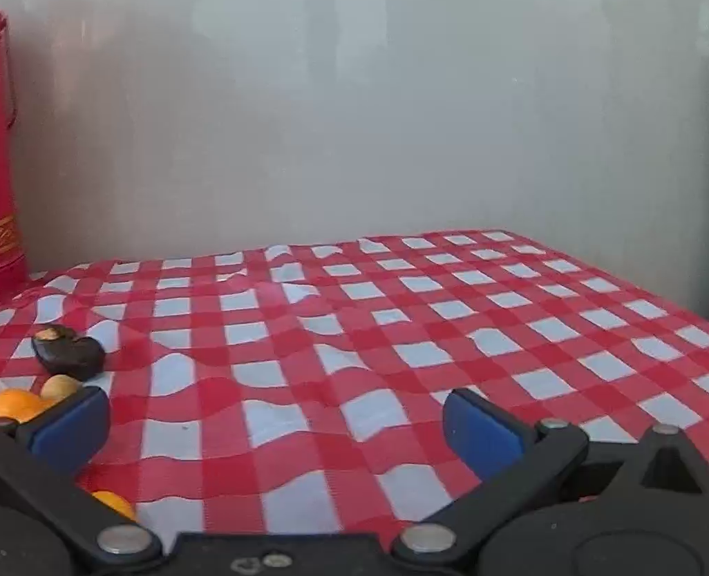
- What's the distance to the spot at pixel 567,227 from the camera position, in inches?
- 28.3 inches
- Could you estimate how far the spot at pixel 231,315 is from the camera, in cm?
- 39.8 centimeters
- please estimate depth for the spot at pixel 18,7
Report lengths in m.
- 0.418 meters
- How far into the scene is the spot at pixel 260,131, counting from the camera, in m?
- 0.550 meters
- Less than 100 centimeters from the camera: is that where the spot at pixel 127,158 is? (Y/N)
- Y
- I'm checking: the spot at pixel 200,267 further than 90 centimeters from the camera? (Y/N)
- N
